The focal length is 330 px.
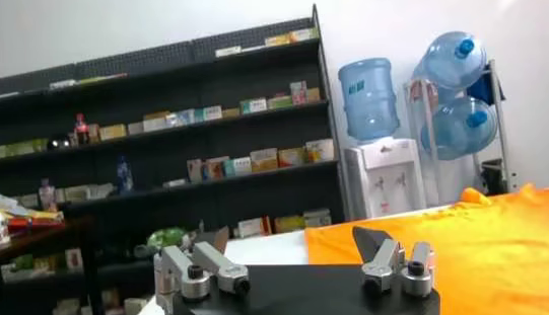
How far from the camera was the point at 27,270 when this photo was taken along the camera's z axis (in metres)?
2.012

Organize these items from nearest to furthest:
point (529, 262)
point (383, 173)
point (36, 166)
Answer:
point (529, 262) → point (383, 173) → point (36, 166)

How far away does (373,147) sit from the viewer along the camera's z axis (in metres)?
1.589

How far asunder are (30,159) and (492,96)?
2.568 metres

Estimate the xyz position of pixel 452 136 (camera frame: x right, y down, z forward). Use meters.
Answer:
(0.858, -0.103, 1.590)

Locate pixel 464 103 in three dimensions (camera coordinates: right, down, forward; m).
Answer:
(0.950, -0.269, 1.644)

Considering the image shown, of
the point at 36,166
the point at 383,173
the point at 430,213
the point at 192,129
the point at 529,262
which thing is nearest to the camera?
the point at 529,262

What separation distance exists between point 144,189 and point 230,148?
585mm

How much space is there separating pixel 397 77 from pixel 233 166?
1.090 meters

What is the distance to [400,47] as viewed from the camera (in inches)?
76.05

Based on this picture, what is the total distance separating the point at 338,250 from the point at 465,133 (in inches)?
50.69

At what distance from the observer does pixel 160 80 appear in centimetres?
187.3

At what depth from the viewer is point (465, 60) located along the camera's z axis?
1.494 metres

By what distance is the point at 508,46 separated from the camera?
6.227 feet

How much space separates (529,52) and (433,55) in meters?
0.800

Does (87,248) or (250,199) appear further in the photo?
(250,199)

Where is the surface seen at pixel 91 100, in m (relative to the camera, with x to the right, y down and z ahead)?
(-1.110, -0.345, 2.027)

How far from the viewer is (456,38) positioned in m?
1.498

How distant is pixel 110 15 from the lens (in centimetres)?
201.8

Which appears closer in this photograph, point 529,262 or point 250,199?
point 529,262

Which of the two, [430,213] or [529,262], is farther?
[430,213]

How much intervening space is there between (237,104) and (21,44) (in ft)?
4.635

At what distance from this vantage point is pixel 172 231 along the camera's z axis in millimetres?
1840
